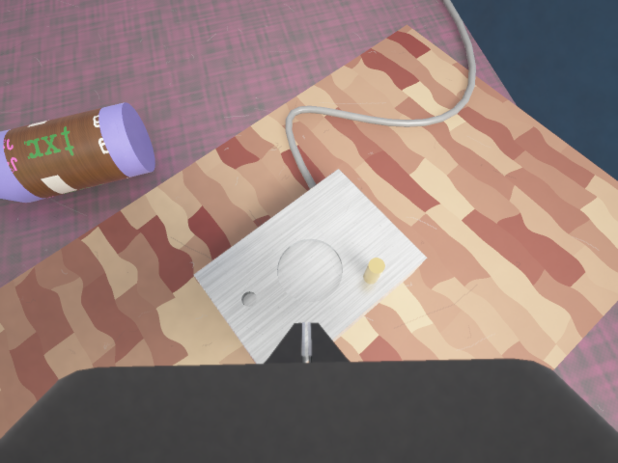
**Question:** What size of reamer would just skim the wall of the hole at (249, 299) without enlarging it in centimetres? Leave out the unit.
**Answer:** 0.8

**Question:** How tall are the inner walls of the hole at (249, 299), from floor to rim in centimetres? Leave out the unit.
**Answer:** 0.5

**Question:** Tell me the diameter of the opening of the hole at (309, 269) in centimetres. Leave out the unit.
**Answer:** 3.7

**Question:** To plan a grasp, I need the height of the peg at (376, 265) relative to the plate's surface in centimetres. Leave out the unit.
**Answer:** 2.2

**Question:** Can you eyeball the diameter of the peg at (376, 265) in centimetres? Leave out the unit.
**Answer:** 0.8

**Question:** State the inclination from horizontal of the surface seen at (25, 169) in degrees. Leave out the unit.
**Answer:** 47

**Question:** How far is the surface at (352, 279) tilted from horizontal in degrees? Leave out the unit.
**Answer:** 0

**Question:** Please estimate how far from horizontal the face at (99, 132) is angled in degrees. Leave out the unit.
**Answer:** 21

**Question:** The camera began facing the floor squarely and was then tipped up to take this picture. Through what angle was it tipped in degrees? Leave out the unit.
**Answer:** 22

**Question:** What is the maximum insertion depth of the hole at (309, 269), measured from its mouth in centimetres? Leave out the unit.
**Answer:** 0.3

